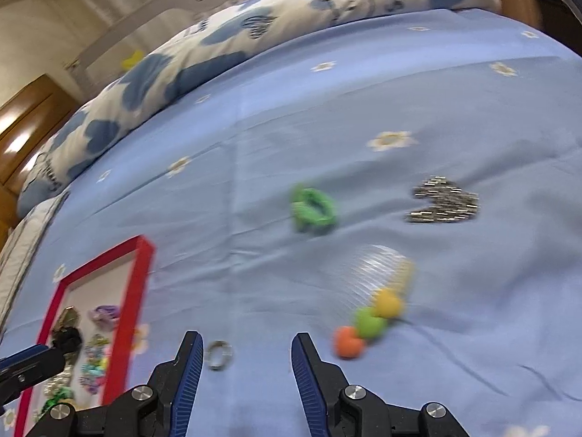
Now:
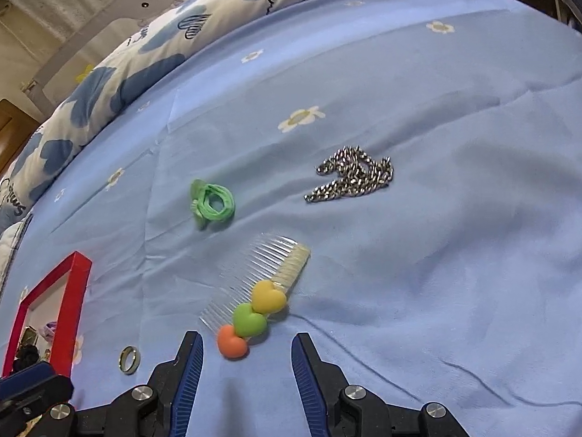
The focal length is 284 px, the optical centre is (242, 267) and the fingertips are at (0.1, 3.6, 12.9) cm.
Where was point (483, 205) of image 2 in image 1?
[548, 245]
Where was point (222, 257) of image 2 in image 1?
[327, 261]
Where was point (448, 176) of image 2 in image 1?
[524, 217]
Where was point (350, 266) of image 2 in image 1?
[450, 283]
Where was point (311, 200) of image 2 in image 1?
[410, 220]
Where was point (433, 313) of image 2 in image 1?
[514, 327]
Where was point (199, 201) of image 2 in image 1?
[301, 204]
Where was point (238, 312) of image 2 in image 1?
[361, 315]
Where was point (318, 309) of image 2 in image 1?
[425, 318]
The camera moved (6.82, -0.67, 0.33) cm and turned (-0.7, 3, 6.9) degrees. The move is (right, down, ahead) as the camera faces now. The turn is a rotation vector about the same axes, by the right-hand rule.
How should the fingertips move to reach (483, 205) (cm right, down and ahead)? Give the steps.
In image 1: (548, 245)
Lens distortion: too large to triangulate
Estimated depth ~ 11.6 cm
Right of the camera ~ 13.8 cm
Down from the camera ~ -3.5 cm
From the fingertips = (right, down, depth) - fingertips = (13.8, -3.5, 11.6) - (0.1, 3.6, 12.9) = (13.7, -7.1, -1.3) cm
If I closed now, would that point be between the fingertips? no
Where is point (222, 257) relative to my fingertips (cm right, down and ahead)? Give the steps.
In image 1: (327, 261)
Lens distortion: small
With the camera's turn undone = (327, 261) rotated by (0.7, -3, -6.9) degrees = (310, 248)
Shift in x = 310 - 222 = 88 px
Pixels from centre = 310 - 242 = 68 px
Depth = (focal length * move right - pixels from centre * move ahead) / shift = (284 * 6.82 - 68 * 0.33) / 88 = (1936.88 - 22.44) / 88 = 1914.44 / 88 = 21.8 cm
Right of the camera = (x - centre x) * depth / focal length = (222 - 242) * 21.8 / 284 = -1.5 cm
Down from the camera = (y - centre y) * depth / focal length = (257 - 267) * 21.8 / 284 = -0.8 cm
From the fingertips = (right, down, depth) - fingertips = (-1.5, -0.8, 21.8) - (0.1, 3.6, 12.9) = (-1.6, -4.4, 8.9) cm
If I closed now, would that point be between the fingertips? no
